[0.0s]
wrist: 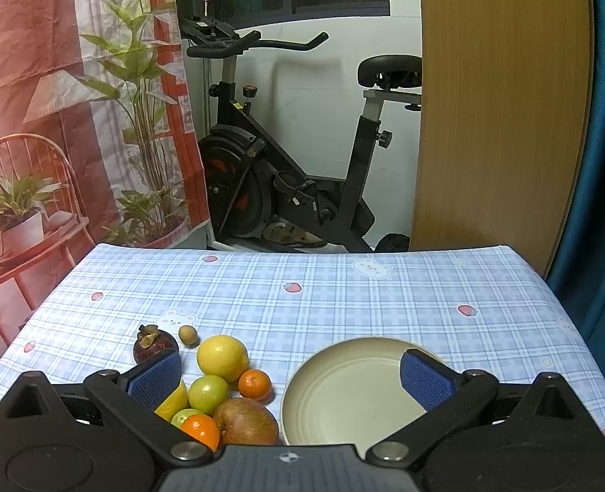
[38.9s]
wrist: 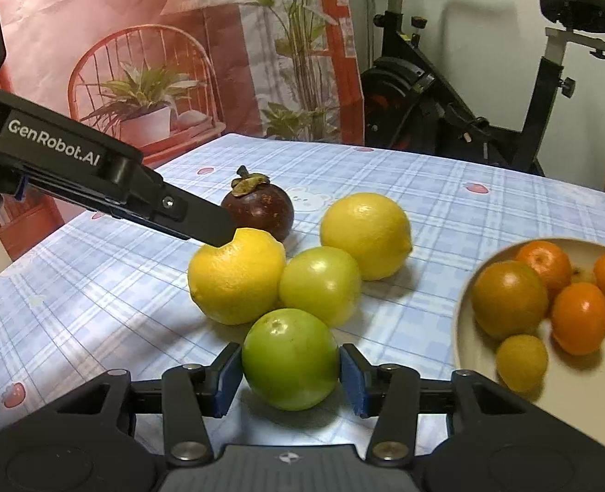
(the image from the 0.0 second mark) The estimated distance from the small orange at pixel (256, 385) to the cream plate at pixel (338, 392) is 8.8 centimetres.
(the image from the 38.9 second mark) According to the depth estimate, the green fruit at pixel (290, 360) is 11.7 centimetres from the camera.
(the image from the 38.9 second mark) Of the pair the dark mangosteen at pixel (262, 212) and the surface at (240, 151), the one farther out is the surface at (240, 151).
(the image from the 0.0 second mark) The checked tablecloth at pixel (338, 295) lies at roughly 48.8 centimetres from the camera.
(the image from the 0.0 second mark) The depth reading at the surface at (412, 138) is 121.9 centimetres.
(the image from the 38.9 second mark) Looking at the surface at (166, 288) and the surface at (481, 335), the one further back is the surface at (166, 288).
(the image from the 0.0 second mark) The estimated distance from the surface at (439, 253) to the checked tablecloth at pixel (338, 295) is 21.2 centimetres.
